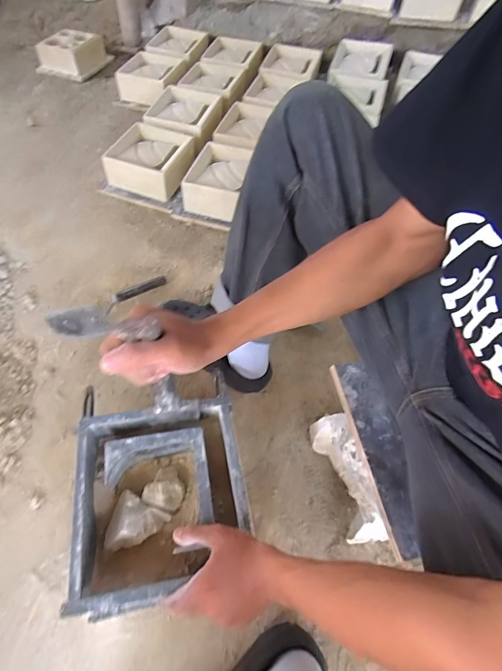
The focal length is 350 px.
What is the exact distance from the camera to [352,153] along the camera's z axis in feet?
1.39

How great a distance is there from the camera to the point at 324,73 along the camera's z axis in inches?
58.53

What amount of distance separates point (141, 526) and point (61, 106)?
1.43 m

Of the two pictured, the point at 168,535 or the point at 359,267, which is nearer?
the point at 359,267

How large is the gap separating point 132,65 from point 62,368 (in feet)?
3.99

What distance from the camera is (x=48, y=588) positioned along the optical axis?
56.0 cm

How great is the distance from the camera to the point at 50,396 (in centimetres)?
69.9

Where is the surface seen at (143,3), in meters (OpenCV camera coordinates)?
(-0.521, -1.618, 1.453)

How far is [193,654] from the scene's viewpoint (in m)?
0.56

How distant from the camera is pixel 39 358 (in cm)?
74.0

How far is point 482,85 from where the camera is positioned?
0.24 meters

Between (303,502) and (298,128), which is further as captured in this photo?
(303,502)

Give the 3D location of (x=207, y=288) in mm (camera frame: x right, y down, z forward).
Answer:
(-112, -126, 859)

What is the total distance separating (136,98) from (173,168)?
53.7 centimetres

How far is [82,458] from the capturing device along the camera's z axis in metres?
0.52

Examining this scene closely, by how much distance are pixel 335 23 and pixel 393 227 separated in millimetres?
1728

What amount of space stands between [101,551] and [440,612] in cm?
44.1

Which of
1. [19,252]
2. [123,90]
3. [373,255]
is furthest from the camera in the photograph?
[123,90]

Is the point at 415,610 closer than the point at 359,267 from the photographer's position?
Yes

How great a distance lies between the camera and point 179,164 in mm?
959

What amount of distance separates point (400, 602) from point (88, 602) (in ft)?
1.20

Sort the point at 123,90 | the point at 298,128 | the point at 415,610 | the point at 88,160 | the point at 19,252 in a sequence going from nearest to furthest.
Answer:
the point at 415,610 → the point at 298,128 → the point at 19,252 → the point at 88,160 → the point at 123,90

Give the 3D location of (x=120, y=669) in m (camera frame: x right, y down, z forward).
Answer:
(-0.185, 0.445, 0.541)
